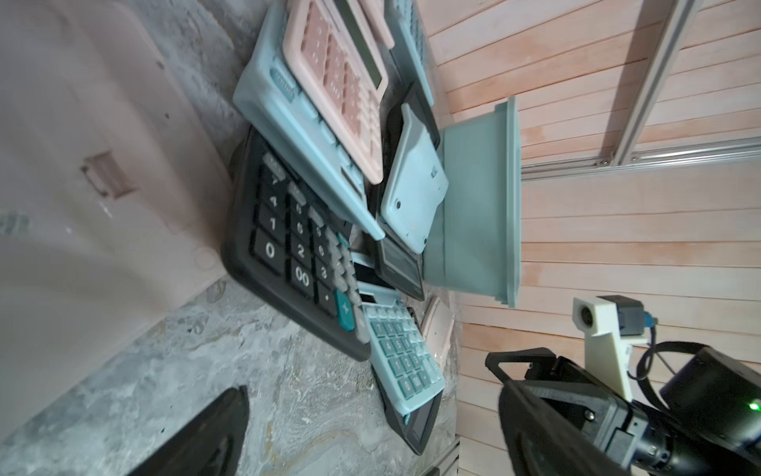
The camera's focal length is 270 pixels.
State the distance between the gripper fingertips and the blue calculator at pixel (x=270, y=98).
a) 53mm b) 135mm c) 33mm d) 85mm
b) 135mm
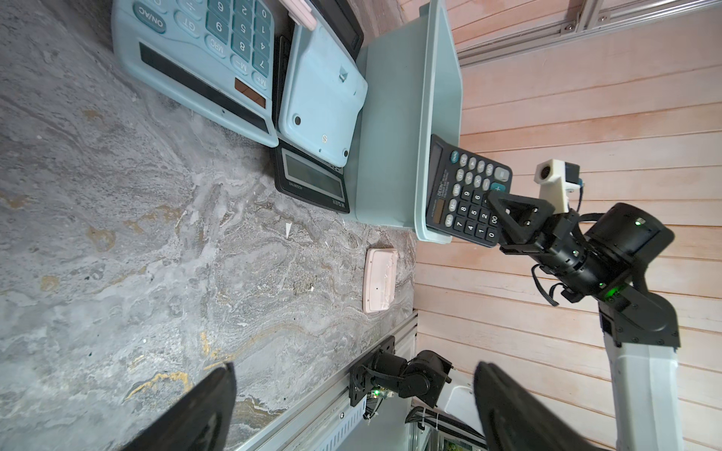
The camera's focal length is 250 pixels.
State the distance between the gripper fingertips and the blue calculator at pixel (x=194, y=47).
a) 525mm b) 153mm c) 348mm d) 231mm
d) 231mm
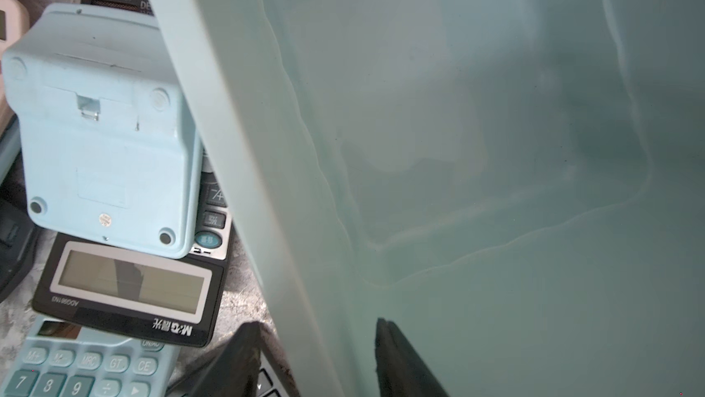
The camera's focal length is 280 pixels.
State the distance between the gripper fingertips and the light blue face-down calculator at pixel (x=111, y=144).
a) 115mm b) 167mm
b) 167mm
